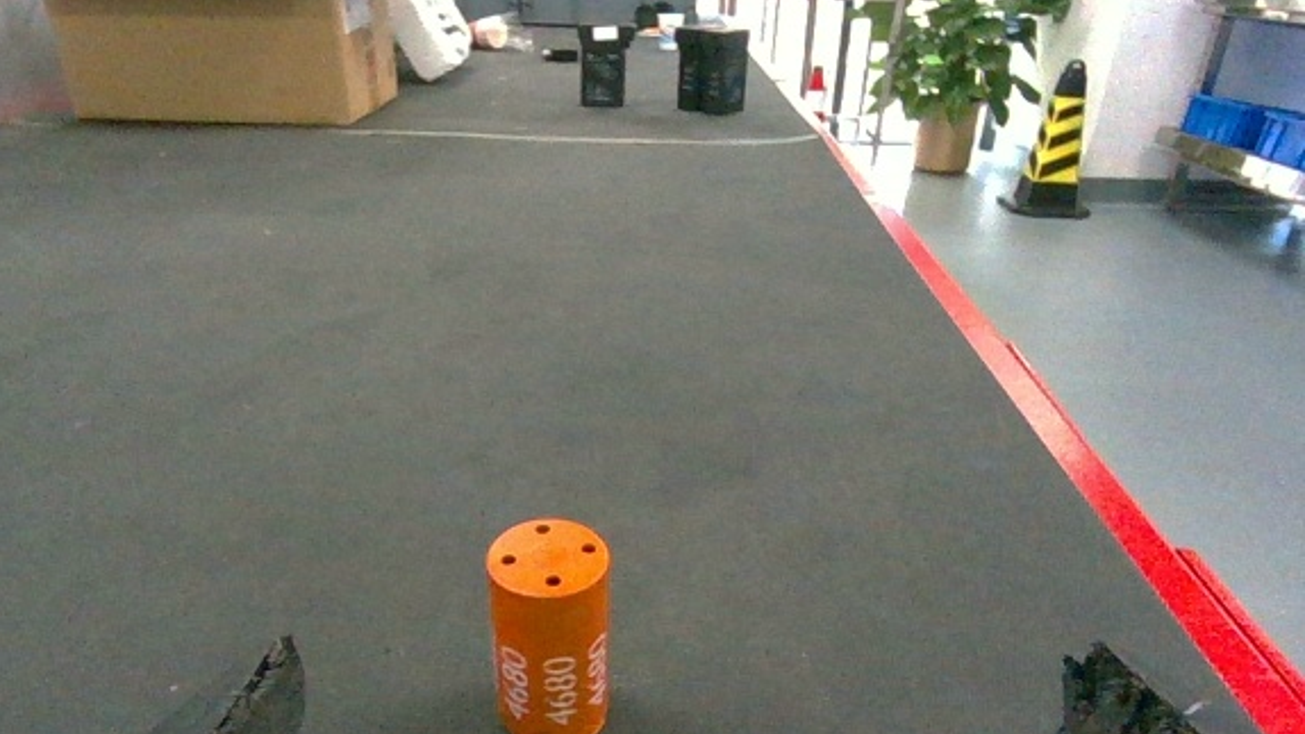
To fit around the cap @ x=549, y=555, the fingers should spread 0.043 metres.
